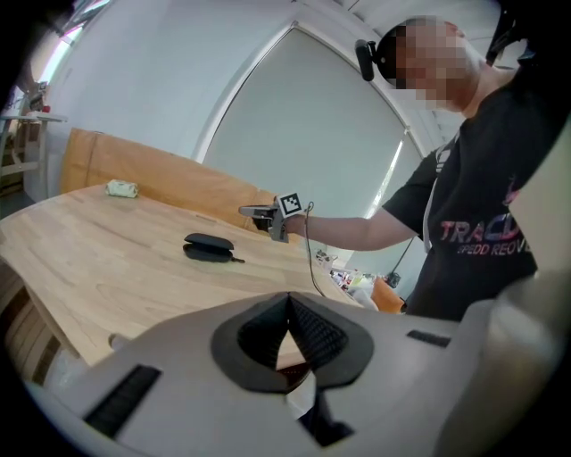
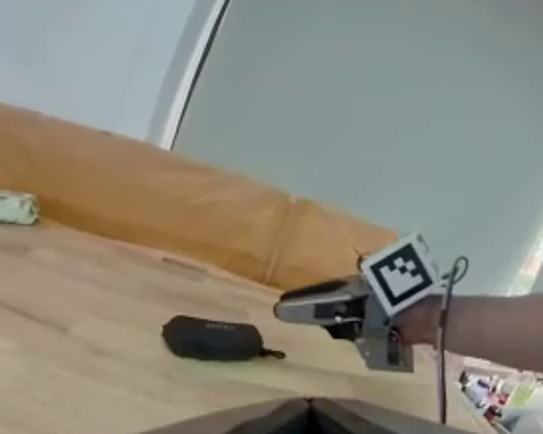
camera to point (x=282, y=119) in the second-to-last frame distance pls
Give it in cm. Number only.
83.6
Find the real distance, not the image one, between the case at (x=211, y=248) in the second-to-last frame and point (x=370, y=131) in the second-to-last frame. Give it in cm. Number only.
161.6
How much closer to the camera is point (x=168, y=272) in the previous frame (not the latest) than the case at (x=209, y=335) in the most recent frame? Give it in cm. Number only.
15.0
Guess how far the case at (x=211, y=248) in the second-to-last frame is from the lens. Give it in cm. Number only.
40.1
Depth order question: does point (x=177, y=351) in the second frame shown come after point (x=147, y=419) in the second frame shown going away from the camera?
Yes
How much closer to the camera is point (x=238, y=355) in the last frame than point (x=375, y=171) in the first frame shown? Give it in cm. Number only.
77.7
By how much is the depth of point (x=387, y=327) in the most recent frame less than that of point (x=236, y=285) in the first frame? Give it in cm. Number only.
7.0
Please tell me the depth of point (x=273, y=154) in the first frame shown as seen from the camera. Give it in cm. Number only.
92.1
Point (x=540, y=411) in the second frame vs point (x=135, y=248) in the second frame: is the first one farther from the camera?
Yes
